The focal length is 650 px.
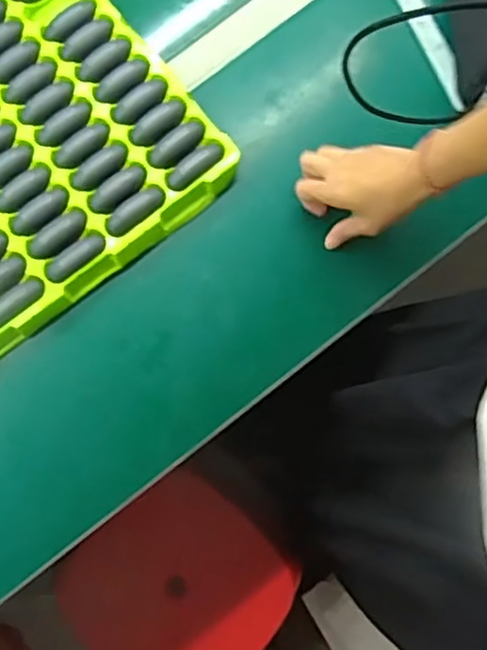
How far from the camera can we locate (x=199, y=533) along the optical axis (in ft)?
2.937

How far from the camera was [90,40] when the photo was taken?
0.663m

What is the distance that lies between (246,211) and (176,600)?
531 millimetres

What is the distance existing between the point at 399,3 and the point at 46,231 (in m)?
0.459

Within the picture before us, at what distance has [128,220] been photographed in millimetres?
637

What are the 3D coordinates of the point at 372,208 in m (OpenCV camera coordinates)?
(0.110, -0.105, 0.600)

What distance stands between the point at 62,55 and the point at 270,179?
0.846ft

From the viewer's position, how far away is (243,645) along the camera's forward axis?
90.8 centimetres

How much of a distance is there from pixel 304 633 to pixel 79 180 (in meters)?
0.833

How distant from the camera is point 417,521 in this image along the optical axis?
626mm

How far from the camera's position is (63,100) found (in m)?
0.657

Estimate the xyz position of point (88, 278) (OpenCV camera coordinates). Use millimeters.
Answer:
(-158, -47, 636)

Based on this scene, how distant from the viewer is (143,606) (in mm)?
858

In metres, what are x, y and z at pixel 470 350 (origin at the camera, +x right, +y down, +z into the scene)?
(0.184, 0.020, 0.580)

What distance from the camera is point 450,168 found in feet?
1.764

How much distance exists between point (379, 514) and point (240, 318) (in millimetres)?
241

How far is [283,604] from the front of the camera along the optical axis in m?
0.931

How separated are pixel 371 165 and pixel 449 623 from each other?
1.272ft
